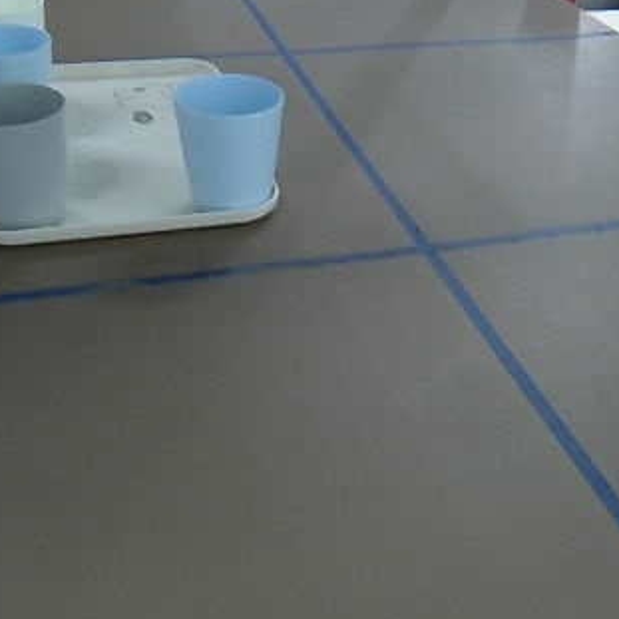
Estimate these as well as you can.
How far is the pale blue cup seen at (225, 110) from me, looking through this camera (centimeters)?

66.8 cm.

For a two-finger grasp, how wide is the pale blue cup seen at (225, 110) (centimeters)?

6.7 cm.

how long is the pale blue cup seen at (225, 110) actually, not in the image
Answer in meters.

0.098 m.

